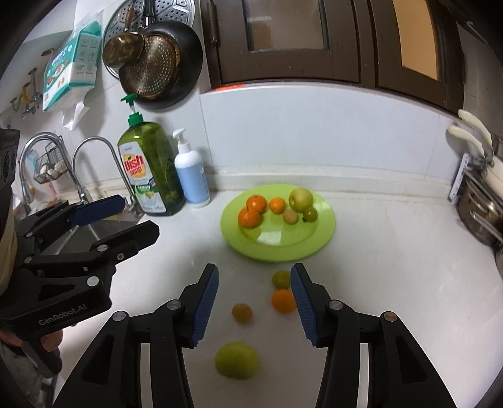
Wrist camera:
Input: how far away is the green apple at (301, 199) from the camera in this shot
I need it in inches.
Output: Approximately 14.4 inches
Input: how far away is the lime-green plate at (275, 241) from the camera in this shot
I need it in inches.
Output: Approximately 13.4 inches
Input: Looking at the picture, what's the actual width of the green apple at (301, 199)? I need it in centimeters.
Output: Approximately 5.0 centimeters
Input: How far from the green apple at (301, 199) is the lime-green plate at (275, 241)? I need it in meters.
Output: Approximately 0.097 meters
